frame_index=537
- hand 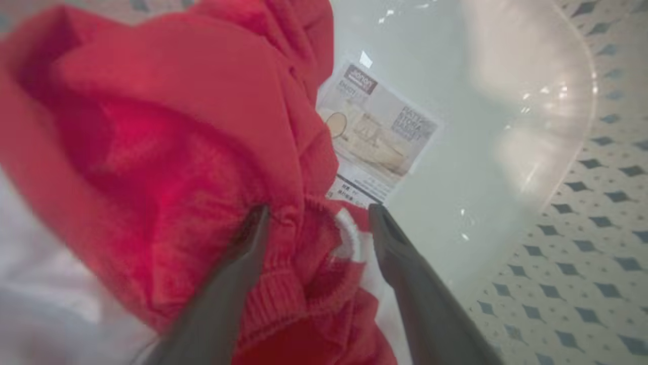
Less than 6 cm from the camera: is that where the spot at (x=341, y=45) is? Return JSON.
{"result": false}
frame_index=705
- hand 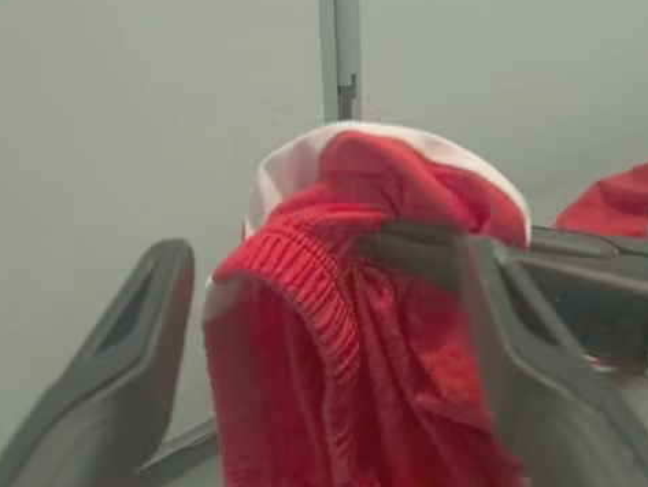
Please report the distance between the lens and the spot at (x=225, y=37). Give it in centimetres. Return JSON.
{"result_cm": 76.5}
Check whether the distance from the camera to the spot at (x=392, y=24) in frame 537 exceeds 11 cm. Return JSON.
{"result": true}
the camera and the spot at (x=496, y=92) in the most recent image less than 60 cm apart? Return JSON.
{"result": false}
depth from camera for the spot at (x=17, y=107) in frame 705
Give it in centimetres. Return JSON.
{"result_cm": 63.8}
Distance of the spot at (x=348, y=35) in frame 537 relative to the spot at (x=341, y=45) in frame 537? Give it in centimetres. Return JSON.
{"result_cm": 0.8}
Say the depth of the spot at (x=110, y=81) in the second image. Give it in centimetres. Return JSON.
{"result_cm": 69.0}
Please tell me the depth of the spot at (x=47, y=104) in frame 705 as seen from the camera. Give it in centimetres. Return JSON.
{"result_cm": 65.6}
